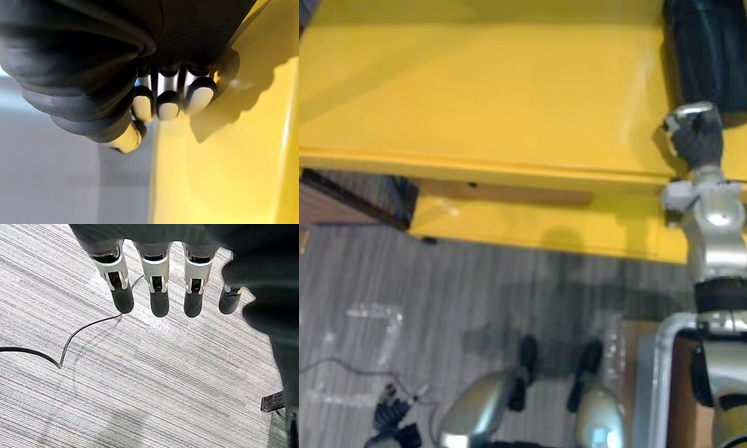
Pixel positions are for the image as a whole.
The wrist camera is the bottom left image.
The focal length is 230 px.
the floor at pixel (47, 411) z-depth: 0.566 m
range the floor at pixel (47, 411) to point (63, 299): 0.319 m
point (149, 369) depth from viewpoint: 0.676 m
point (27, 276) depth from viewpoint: 0.726 m
